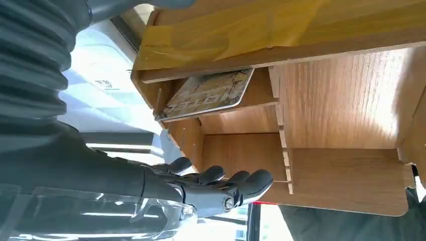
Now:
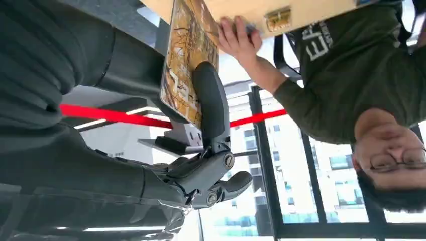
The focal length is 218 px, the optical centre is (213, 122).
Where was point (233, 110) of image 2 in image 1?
hidden
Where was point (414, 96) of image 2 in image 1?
out of view
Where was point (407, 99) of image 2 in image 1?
out of view
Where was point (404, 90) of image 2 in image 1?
out of view
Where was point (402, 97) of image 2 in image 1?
out of view
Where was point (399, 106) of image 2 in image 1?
out of view
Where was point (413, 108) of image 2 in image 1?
out of view
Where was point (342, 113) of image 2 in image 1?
out of view
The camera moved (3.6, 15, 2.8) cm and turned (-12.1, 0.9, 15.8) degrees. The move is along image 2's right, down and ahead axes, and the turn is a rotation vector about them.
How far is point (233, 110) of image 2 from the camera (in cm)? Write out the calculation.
Same point in image 1: hidden, so can't triangulate
Depth by eye ~ 411.2 cm
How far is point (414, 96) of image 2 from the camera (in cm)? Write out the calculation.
Same point in image 1: out of view, so can't triangulate
Depth by eye ~ 69.4 cm
